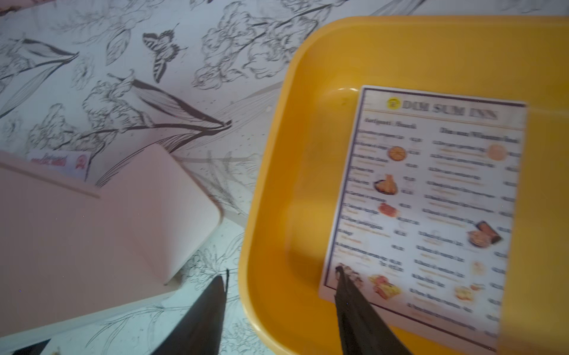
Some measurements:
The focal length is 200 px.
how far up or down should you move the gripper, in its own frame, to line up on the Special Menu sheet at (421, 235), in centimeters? 4.2cm down
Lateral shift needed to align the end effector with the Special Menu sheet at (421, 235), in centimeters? 13.0cm right
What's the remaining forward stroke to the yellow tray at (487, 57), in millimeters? Roughly 120mm
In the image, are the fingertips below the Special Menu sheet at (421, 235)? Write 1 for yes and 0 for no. 1
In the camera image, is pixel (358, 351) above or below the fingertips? Below
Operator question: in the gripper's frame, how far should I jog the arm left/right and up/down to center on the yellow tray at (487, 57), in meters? 0.165m right, 0.095m up
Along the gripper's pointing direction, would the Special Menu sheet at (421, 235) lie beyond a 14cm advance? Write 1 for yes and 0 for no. 0
